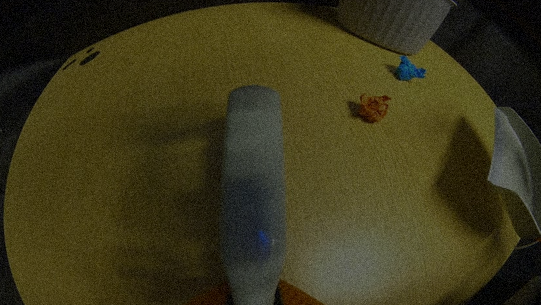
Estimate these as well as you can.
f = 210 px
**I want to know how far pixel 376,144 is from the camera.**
The camera is 18.7 cm from pixel 376,144.

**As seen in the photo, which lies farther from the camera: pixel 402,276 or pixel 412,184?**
pixel 412,184

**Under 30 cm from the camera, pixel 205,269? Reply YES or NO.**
YES

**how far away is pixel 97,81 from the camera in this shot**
Roughly 21.9 cm from the viewpoint.

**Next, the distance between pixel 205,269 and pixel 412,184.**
20.5 cm or so.

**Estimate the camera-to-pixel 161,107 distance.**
It's about 19.5 cm away.

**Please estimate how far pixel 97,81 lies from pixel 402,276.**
Somewhere around 46.6 cm.

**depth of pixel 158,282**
11.6 cm or so.

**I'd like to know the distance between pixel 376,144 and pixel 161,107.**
Estimated: 22.2 cm.

